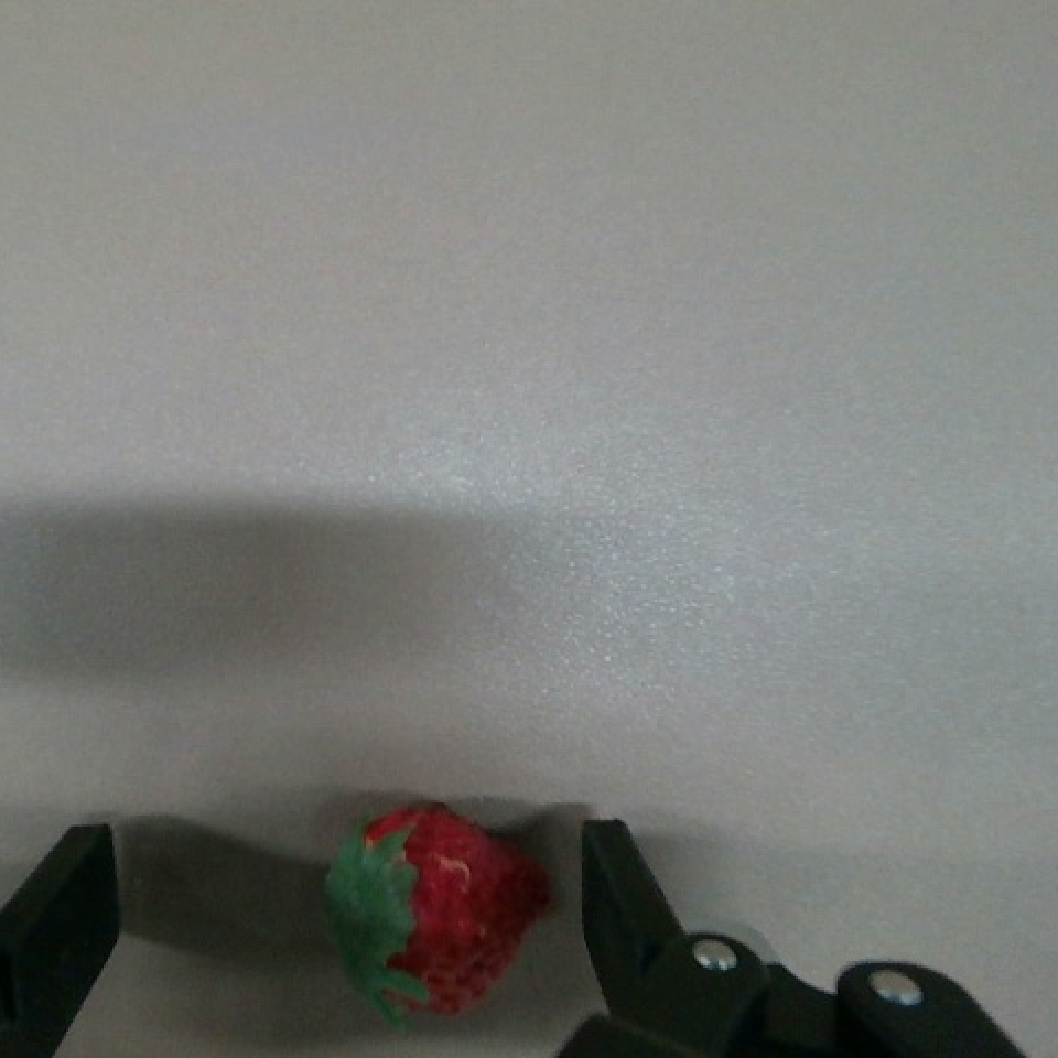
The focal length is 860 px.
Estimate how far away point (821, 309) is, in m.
0.158
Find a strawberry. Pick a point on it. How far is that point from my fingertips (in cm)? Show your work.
Where the fingertips would meet: at (350, 843), depth ≈ 16.4 cm
Strawberry: at (433, 898), depth ≈ 12.4 cm
Forward = object depth - fingertip depth = 12.4 - 16.4 = -4.0 cm
Right of the fingertips ≈ 1.5 cm
Down from the fingertips ≈ -0.6 cm
Straight-line distance = sqrt(forward^2 + right^2 + down^2) = sqrt((-4.0)^2 + 1.5^2 + (-0.6)^2) = 4.3 cm
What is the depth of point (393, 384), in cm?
15.5
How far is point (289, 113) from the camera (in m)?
0.158
